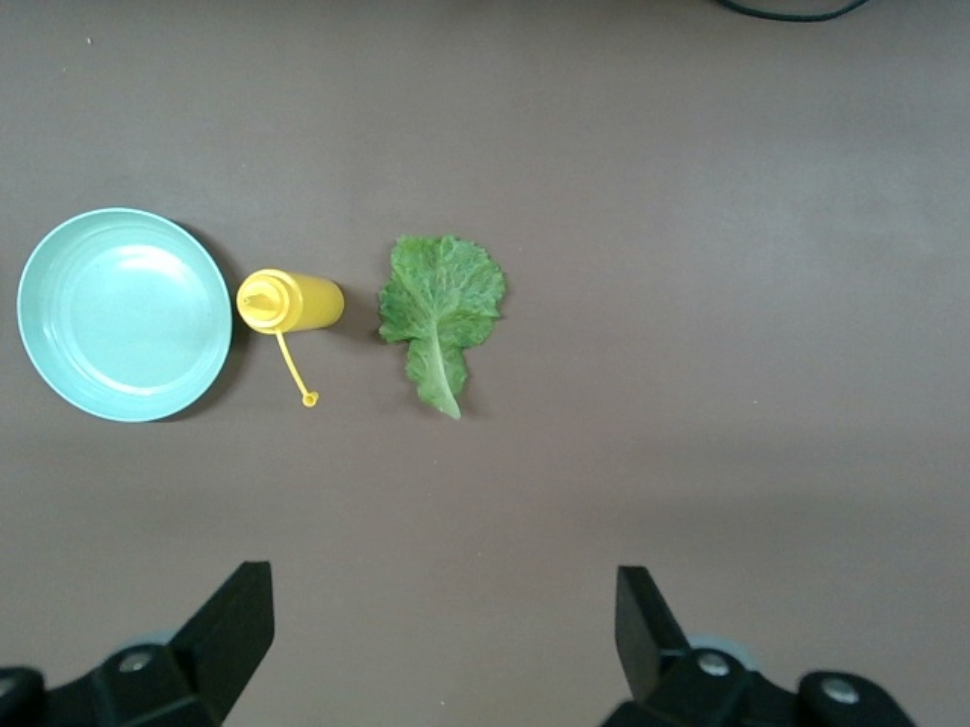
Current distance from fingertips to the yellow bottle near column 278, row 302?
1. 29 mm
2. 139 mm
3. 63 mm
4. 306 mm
4.
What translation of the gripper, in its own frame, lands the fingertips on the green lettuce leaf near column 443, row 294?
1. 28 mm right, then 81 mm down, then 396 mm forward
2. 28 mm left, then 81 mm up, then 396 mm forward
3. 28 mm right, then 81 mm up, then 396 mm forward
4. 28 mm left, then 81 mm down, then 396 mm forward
2.
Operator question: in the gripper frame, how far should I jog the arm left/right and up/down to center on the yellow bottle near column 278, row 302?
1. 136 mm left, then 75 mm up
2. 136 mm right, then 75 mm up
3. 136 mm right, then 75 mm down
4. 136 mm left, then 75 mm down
1.
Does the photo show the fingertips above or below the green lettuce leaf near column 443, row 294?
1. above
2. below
2.
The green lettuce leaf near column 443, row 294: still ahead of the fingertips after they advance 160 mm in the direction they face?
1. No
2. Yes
2.
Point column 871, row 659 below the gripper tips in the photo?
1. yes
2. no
1.
